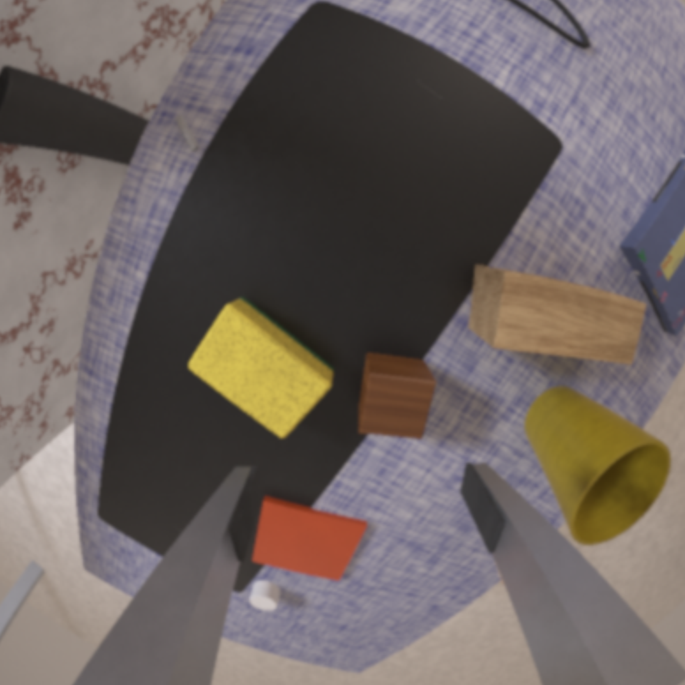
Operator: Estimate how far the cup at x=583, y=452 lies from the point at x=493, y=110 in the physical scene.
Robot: roughly 23.8 centimeters
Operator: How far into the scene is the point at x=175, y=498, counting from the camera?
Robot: The point at x=175, y=498 sits about 29.7 centimeters away.
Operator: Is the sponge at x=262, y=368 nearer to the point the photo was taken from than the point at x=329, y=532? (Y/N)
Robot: Y
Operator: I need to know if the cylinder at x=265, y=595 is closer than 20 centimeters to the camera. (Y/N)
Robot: N
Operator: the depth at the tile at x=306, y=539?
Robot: 29.6 centimeters.
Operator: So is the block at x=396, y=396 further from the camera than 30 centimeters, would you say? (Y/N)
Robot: N
